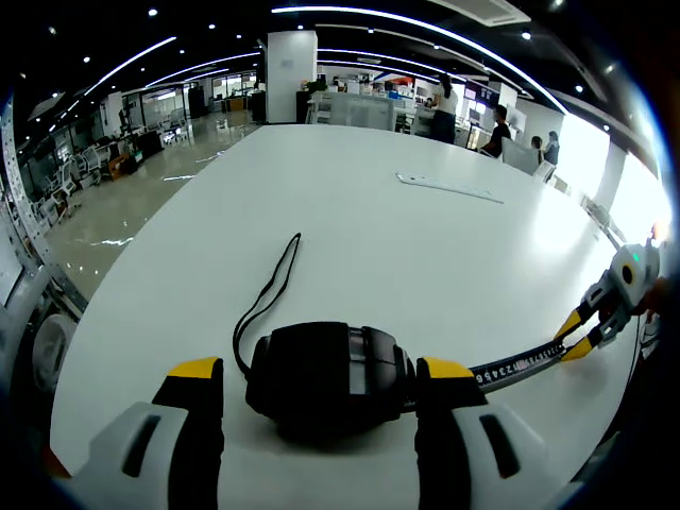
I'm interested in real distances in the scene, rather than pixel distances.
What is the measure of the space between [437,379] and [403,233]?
9.36 inches

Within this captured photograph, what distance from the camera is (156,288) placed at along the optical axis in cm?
19.5

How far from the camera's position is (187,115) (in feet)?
13.103

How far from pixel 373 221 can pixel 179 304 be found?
26.5 centimetres

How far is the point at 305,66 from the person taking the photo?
12.075 feet

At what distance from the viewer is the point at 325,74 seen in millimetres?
4343

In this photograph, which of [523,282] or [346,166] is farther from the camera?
[346,166]

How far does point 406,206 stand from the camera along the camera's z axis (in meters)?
0.352

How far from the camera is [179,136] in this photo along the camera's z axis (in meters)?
3.710

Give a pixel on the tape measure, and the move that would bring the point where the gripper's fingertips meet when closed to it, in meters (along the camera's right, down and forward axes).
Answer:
(330, 376), offset (-0.004, -0.014, -0.040)

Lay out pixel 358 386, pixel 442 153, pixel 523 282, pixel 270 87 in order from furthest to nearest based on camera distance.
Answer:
pixel 270 87, pixel 442 153, pixel 523 282, pixel 358 386

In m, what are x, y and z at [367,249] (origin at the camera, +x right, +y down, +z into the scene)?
(0.042, -0.010, 0.264)

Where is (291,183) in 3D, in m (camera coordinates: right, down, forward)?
(-0.072, -0.134, 0.387)

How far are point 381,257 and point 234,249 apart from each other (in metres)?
0.174

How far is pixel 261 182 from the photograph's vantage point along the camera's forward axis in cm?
38.7

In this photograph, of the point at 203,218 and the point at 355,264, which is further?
the point at 203,218

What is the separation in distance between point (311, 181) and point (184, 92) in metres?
6.419

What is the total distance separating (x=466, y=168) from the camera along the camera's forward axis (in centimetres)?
60.5
